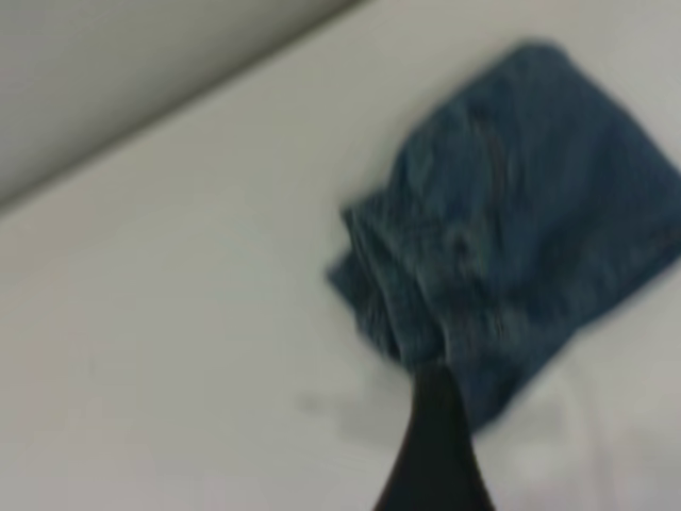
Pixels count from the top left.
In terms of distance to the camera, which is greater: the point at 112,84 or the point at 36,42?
the point at 112,84
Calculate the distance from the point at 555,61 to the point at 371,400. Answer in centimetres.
about 30.9 cm
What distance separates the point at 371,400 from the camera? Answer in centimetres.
about 52.1 cm
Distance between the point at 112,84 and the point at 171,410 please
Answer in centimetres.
about 27.4 cm
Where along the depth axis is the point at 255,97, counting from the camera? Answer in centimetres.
about 58.1 cm
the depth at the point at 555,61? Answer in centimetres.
about 52.6 cm
